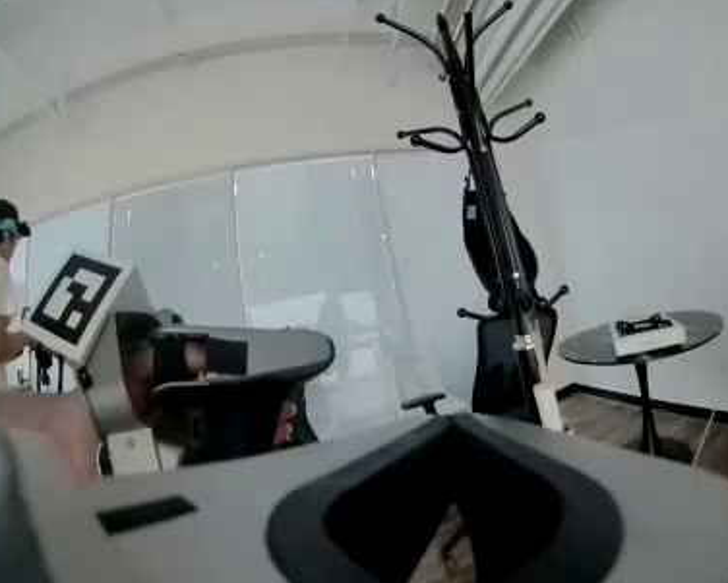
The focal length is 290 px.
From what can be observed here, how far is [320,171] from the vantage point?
7.234 feet

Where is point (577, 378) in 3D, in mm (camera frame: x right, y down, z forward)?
(1799, 813, 2045)

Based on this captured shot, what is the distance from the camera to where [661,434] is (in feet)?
3.351

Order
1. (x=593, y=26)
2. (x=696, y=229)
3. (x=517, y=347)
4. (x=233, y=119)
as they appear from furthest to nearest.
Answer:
(x=233, y=119), (x=593, y=26), (x=696, y=229), (x=517, y=347)

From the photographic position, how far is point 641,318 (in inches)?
33.36

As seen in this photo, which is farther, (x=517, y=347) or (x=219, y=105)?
(x=219, y=105)

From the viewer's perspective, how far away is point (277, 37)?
208.5cm

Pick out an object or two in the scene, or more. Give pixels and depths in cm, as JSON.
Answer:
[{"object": "coat stand", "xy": [490, 194], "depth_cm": 46.9}]

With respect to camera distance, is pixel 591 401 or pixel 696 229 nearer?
pixel 696 229

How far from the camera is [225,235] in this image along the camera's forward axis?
2.160m

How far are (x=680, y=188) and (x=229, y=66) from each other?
354.2 centimetres

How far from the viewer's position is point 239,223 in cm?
216.7

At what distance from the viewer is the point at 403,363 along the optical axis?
83.18 inches

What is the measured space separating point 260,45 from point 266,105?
640 mm

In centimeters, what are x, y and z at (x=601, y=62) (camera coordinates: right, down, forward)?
(144.4, -151.6, 114.7)

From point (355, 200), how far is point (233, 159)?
40.72 inches

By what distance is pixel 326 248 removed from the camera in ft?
7.099

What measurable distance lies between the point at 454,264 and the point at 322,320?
3.510 ft
